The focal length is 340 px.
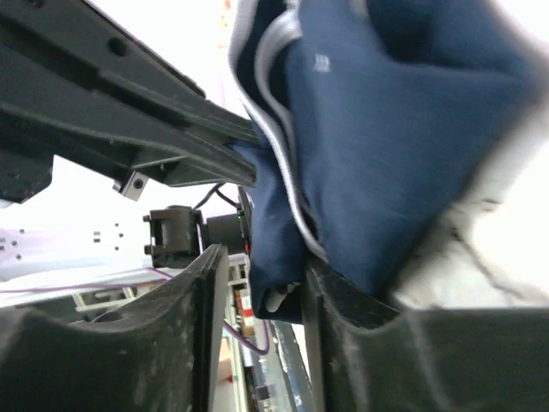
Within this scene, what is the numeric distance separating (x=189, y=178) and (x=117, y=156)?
0.039 metres

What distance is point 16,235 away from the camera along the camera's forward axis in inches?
16.50

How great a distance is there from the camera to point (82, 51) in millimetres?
133

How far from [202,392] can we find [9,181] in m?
0.240

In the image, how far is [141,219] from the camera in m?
0.472

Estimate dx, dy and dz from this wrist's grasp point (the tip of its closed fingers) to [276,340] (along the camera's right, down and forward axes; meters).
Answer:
(0.005, 0.131, 0.233)

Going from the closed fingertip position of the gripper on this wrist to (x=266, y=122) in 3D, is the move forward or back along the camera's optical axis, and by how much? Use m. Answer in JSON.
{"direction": "back", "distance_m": 0.037}

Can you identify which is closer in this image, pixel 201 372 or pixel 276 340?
pixel 201 372

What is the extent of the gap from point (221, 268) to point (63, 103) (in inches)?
3.63

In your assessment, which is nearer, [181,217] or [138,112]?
[138,112]

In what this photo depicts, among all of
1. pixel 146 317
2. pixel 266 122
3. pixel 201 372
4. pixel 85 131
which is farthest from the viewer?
pixel 85 131

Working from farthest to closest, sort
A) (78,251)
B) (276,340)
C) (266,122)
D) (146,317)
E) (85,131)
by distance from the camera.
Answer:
(78,251), (276,340), (85,131), (266,122), (146,317)

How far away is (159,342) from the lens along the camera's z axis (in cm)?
6.2

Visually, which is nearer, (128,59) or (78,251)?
(128,59)

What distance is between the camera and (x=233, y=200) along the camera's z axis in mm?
564

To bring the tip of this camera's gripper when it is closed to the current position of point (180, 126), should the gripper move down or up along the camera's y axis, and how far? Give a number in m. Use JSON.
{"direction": "up", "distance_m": 0.055}

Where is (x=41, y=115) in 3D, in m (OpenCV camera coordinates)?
(-0.092, -0.036, 0.130)

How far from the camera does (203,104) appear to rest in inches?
5.59

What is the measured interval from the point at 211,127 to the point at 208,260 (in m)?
0.057

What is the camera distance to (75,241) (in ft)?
1.420

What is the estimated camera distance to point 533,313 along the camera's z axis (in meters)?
0.033

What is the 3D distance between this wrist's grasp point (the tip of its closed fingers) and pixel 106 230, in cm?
37.5

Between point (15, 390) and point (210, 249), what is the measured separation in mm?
103

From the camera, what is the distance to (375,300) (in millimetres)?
82

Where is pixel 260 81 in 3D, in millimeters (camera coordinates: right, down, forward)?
(-6, -43, 114)

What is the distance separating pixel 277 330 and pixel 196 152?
0.274m

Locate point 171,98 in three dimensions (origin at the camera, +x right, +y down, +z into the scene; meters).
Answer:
(-0.044, -0.046, 0.139)
